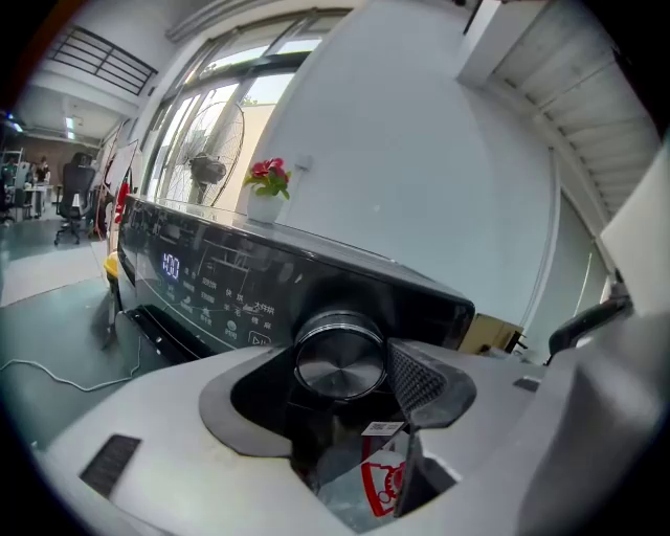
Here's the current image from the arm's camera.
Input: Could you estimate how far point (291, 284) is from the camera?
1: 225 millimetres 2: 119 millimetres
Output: 2
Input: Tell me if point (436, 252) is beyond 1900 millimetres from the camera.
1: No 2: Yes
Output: 1
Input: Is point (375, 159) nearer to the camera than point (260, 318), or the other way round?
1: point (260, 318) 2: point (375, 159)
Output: 1
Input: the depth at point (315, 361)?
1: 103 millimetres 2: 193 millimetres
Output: 1
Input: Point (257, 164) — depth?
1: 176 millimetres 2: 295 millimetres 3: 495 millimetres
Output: 2
